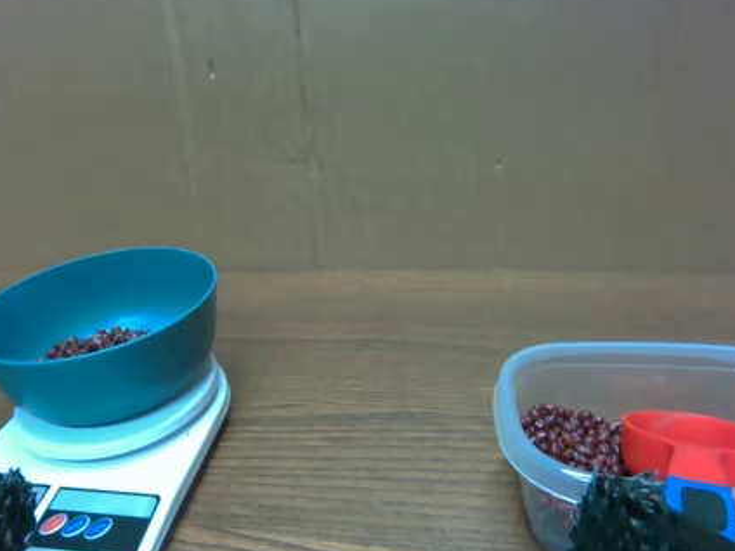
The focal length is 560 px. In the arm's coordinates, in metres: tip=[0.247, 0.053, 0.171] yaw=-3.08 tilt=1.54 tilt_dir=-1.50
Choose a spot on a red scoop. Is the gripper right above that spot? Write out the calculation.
Red scoop: at (701, 447)
Spot straight below the gripper: below the picture
Offset right in the picture ≈ 0.164 m
Offset up in the picture ≈ 0.127 m
Picture right, in the arm's axes = (cos(yaw), sin(yaw)) = (cos(-3.08), sin(-3.08)) = (-0.998, -0.062)
Picture up, in the arm's axes = (-sin(yaw), cos(yaw)) = (0.062, -0.998)
Move = offset right * picture right + offset up * picture up = 0.164 * (-0.998, -0.062) + 0.127 * (0.062, -0.998) = (-0.156, -0.137) m
Target = tip + move = (0.247, 0.053) + (-0.156, -0.137) = (0.091, -0.084) m
Distance to move = sqrt((-0.156)^2 + (-0.137)^2) = 0.208 m
Lined up (within 0.02 m)? 0.208 >= 0.02, so no
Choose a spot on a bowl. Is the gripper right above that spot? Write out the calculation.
Bowl: at (134, 288)
Spot straight below the gripper: below the picture
Offset right in the picture ≈ -0.159 m
Offset up in the picture ≈ 0.344 m
Picture right, in the arm's axes = (cos(yaw), sin(yaw)) = (cos(-3.08), sin(-3.08)) = (-0.998, -0.062)
Picture up, in the arm's axes = (-sin(yaw), cos(yaw)) = (0.062, -0.998)
Move = offset right * picture right + offset up * picture up = -0.159 * (-0.998, -0.062) + 0.344 * (0.062, -0.998) = (0.180, -0.333) m
Target = tip + move = (0.247, 0.053) + (0.180, -0.333) = (0.427, -0.280) m
Distance to move = sqrt(0.180^2 + (-0.333)^2) = 0.379 m
Lined up (within 0.02 m)? 0.379 >= 0.02, so no
